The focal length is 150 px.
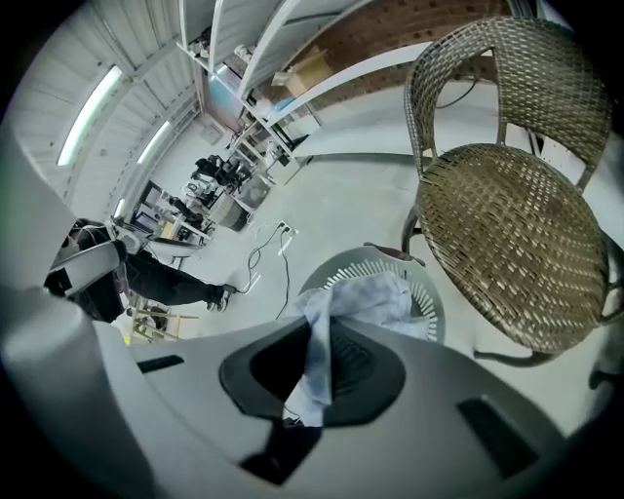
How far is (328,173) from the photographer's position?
3.891ft

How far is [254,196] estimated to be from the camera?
5.480 ft

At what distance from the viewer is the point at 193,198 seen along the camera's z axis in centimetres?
312.1

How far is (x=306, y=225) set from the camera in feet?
3.285

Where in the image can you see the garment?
[314, 365]

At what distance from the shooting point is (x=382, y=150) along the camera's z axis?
0.707 meters

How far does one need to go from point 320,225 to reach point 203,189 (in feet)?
13.083

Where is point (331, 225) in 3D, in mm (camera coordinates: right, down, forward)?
(86, -118, 866)

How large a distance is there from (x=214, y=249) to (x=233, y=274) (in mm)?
1121

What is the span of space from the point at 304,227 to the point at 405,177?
70.3 cm

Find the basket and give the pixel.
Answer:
[436, 305]

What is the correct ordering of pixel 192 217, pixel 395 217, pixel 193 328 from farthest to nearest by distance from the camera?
1. pixel 192 217
2. pixel 193 328
3. pixel 395 217

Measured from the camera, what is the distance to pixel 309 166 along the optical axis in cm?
148.5

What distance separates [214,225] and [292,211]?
8.761 ft

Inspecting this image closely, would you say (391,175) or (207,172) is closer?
(391,175)

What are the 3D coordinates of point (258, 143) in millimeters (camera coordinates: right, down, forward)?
(-1526, -2638, 3199)

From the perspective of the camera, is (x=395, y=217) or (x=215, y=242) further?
(x=215, y=242)

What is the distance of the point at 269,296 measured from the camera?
875mm

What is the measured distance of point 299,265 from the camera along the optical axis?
0.860 meters
